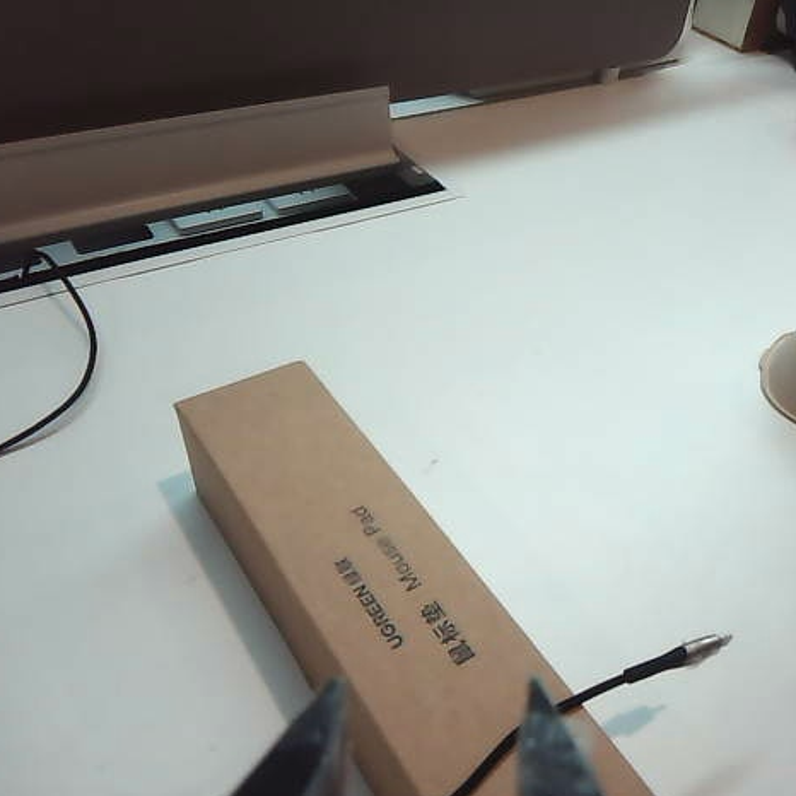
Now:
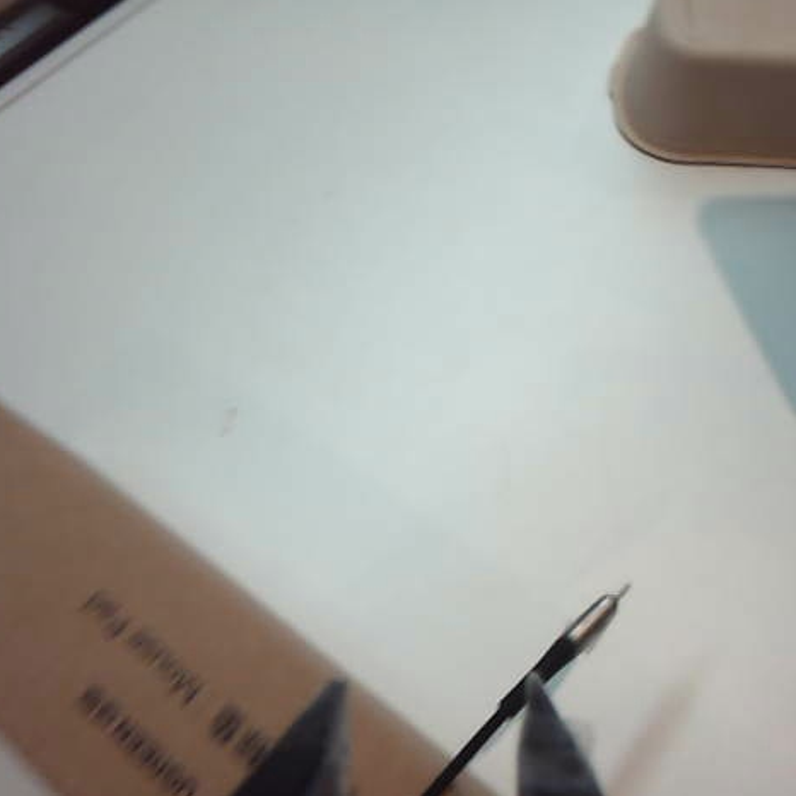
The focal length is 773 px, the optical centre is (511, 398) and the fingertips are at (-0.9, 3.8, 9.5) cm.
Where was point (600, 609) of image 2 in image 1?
[709, 640]
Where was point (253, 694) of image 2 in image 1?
[452, 602]
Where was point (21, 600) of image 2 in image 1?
[310, 492]
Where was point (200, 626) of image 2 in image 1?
[427, 549]
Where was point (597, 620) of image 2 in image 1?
[705, 646]
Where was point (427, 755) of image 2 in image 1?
[561, 685]
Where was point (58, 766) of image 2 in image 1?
[310, 596]
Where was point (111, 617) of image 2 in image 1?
[369, 523]
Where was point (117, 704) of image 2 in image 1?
[360, 574]
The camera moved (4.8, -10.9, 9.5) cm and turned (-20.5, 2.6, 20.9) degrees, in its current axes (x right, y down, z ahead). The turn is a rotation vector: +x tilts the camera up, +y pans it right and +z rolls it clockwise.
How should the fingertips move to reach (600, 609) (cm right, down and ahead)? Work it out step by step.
Same point in image 1: (709, 640)
Lens distortion: small
With the camera's turn undone = (709, 640) rotated by (20.5, -2.6, -20.9) degrees = (688, 285)
Shift in y = 285 − 609 = -324 px
Pixels from centre = 285 − 398 = -113 px
Depth = (focal length × move down − pixels from centre × move ahead) ÷ shift = (773 × (-10.9) − (-113) × 9.5) ÷ (-324) = (-8425.7 − (-1073.5)) ÷ (-324) = -7352.2 ÷ (-324) = 22.7 cm
Right of the camera = (x − centre x) × depth ÷ focal length = (600 − 511) × 22.7 ÷ 773 = 2.6 cm
Down from the camera = (y − centre y) × depth ÷ focal length = (609 − 398) × 22.7 ÷ 773 = 6.2 cm
From the fingertips = (right, down, depth) − fingertips = (2.6, 6.2, 22.7) − (-0.9, 3.8, 9.5) = (3.5, 2.4, 13.2) cm
Is that point where the fingertips would close? no
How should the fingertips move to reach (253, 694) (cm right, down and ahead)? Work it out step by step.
Same point in image 1: (452, 602)
Lens distortion: small
With the camera's turn undone = (452, 602) rotated by (20.5, -2.6, -20.9) degrees = (445, 340)
Shift in y = 340 − 694 = -354 px
Pixels from centre = 340 − 398 = -58 px
Depth = (focal length × move down − pixels from centre × move ahead) ÷ shift = (773 × (-10.9) − (-58) × 9.5) ÷ (-354) = (-8425.7 − (-551)) ÷ (-354) = -7874.7 ÷ (-354) = 22.2 cm
Right of the camera = (x − centre x) × depth ÷ focal length = (253 − 511) × 22.2 ÷ 773 = -7.4 cm
Down from the camera = (y − centre y) × depth ÷ focal length = (694 − 398) × 22.2 ÷ 773 = 8.5 cm
From the fingertips = (right, down, depth) − fingertips = (-7.4, 8.5, 22.2) − (-0.9, 3.8, 9.5) = (-6.5, 4.7, 12.7) cm
Is that point where the fingertips would close? no
